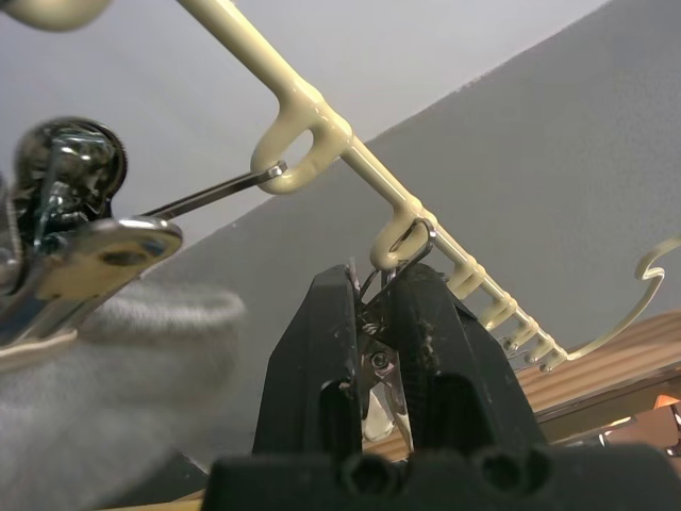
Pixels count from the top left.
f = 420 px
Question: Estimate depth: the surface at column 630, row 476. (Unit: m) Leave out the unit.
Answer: 0.047

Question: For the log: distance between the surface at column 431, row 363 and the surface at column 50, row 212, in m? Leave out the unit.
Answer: 0.074

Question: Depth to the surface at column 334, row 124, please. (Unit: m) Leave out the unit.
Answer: 0.099

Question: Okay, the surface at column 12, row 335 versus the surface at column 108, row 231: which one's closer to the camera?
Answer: surface at column 108, row 231

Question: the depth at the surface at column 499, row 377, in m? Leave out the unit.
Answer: 0.067

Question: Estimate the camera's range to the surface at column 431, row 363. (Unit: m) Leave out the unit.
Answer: 0.065

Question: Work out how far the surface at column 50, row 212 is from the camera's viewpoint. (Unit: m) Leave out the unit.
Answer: 0.077

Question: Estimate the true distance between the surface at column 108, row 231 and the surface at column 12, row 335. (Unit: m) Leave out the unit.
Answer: 0.050

